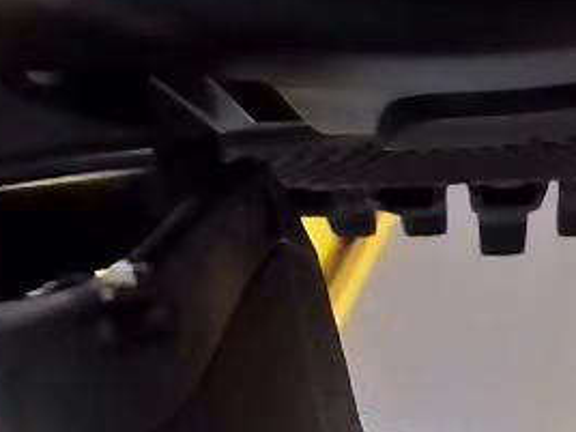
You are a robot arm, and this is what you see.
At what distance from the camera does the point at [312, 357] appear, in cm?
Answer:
approximately 7.6 cm
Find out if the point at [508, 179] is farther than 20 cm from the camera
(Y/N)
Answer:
N
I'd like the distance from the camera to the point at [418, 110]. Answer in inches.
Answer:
approximately 2.6 in
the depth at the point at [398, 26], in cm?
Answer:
approximately 5.8 cm
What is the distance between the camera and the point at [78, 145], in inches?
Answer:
approximately 2.9 in
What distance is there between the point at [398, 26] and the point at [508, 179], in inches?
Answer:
approximately 1.5 in
